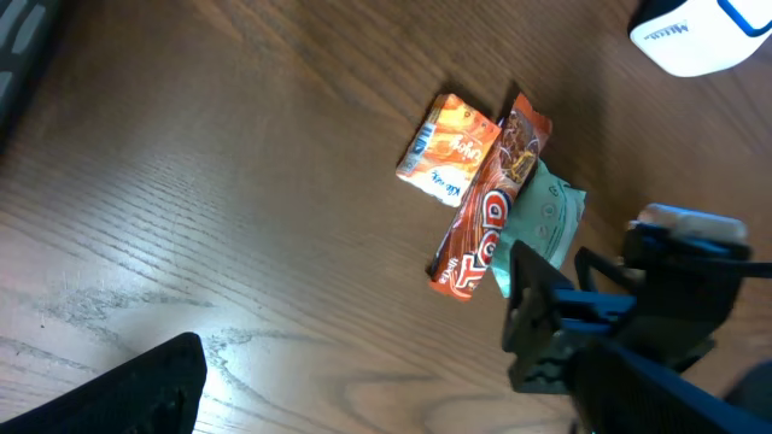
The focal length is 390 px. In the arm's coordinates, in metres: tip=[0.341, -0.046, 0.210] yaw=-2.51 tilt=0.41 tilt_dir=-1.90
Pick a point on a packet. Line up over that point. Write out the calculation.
Packet: pixel (465, 253)
Where the gripper would land: (289, 201)
Gap right in the image ≈ 0.141 m
Gap up in the image ≈ -0.048 m
Image right, in the arm's axes = (cos(yaw), sin(yaw)) = (cos(-2.51), sin(-2.51)) = (-0.807, -0.590)
Image up, in the arm's axes = (-sin(yaw), cos(yaw)) = (0.590, -0.807)
Move = gap right × image right + gap up × image up = 0.141 × (-0.807, -0.590) + (-0.048) × (0.590, -0.807) = (-0.142, -0.044) m
Goal = tip + move = (0.341, -0.046) + (-0.142, -0.044) = (0.199, -0.090) m
Distance to move = √((-0.142)² + (-0.044)²) = 0.149 m
Lined up to begin with (within 0.02 m)? 0.149 ≥ 0.02, so no
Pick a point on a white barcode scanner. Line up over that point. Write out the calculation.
White barcode scanner: pixel (697, 35)
Where the gripper would land: (289, 201)
Gap right in the image ≈ 0.318 m
Gap up in the image ≈ 0.132 m
Image right, in the arm's axes = (cos(yaw), sin(yaw)) = (cos(-2.51), sin(-2.51)) = (-0.807, -0.590)
Image up, in the arm's axes = (-sin(yaw), cos(yaw)) = (0.590, -0.807)
Move = gap right × image right + gap up × image up = 0.318 × (-0.807, -0.590) + 0.132 × (0.590, -0.807) = (-0.179, -0.294) m
Goal = tip + move = (0.341, -0.046) + (-0.179, -0.294) = (0.162, -0.340) m
Distance to move = √((-0.179)² + (-0.294)²) = 0.344 m
Lined up to begin with (within 0.02 m)? 0.344 ≥ 0.02, so no
